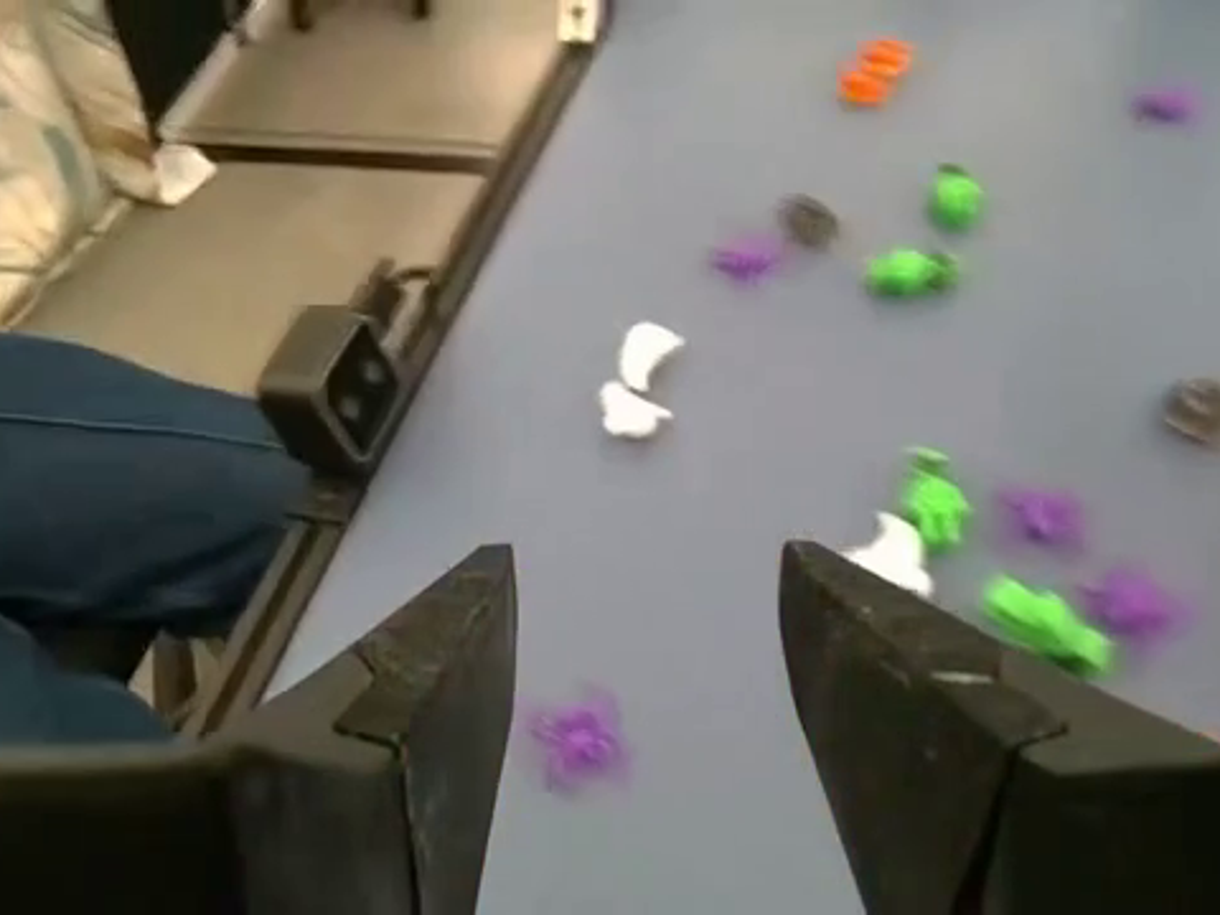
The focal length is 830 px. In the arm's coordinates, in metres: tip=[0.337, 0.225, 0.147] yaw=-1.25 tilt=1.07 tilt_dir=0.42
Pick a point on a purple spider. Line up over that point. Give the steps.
Purple spider: pixel (580, 728)
Going straight down, the gripper lands at: (695, 876)
Offset right in the picture ≈ -0.030 m
Offset up in the picture ≈ 0.042 m
Picture right, in the arm's axes = (cos(yaw), sin(yaw)) = (cos(-1.25), sin(-1.25)) = (0.315, -0.949)
Picture up, in the arm's axes = (-sin(yaw), cos(yaw)) = (0.949, 0.315)
Move = offset right · picture right + offset up · picture up = -0.030 · (0.315, -0.949) + 0.042 · (0.949, 0.315) = (0.030, 0.042) m
New position = tip + move = (0.337, 0.225) + (0.030, 0.042) = (0.367, 0.267) m
Distance to move = √(0.030² + 0.042²) = 0.052 m
Lined up already (within 0.02 m)? 0.052 ≥ 0.02, so no
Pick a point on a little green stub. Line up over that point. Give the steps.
Little green stub: pixel (959, 191)
Going straight down, the gripper lands at: (695, 876)
Offset right in the picture ≈ 0.139 m
Offset up in the picture ≈ 0.263 m
Picture right, in the arm's axes = (cos(yaw), sin(yaw)) = (cos(-1.25), sin(-1.25)) = (0.315, -0.949)
Picture up, in the arm's axes = (-sin(yaw), cos(yaw)) = (0.949, 0.315)
Move = offset right · picture right + offset up · picture up = 0.139 · (0.315, -0.949) + 0.263 · (0.949, 0.315) = (0.293, -0.049) m
New position = tip + move = (0.337, 0.225) + (0.293, -0.049) = (0.630, 0.176) m
Distance to move = √(0.293² + (-0.049)²) = 0.297 m
Lined up already (within 0.02 m)? 0.297 ≥ 0.02, so no
